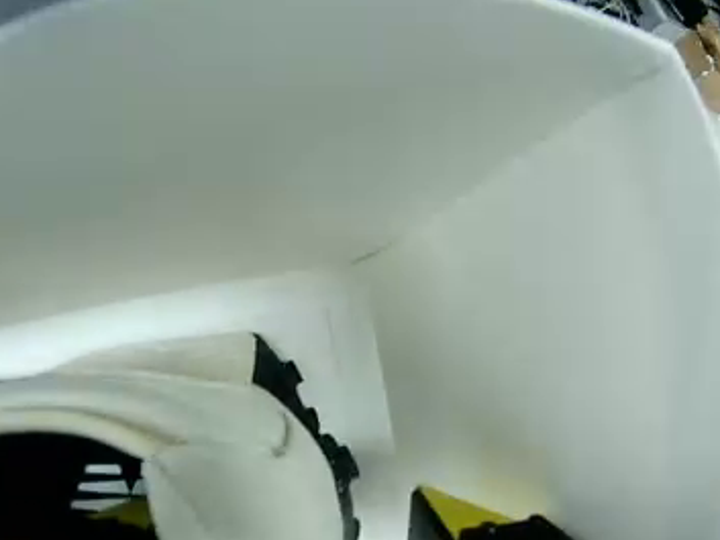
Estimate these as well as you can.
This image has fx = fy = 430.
Prompt: Distance between the surface at (x=496, y=361) and the surface at (x=551, y=420) please
a: 1.9 inches b: 0.8 inches
Response: b: 0.8 inches

Prompt: The surface at (x=551, y=420) — depth?
a: 10.8 inches b: 3.0 inches c: 5.7 inches d: 1.6 inches
Response: b: 3.0 inches

Prompt: Where along the depth axis is the surface at (x=417, y=378), counting from the camera?
a: 2.6 inches b: 1.3 inches c: 5.4 inches
Response: c: 5.4 inches

Prompt: Which one is farther, camera-wise: the surface at (x=496, y=361) or the surface at (x=410, y=367)?
a: the surface at (x=496, y=361) b: the surface at (x=410, y=367)
Response: b: the surface at (x=410, y=367)

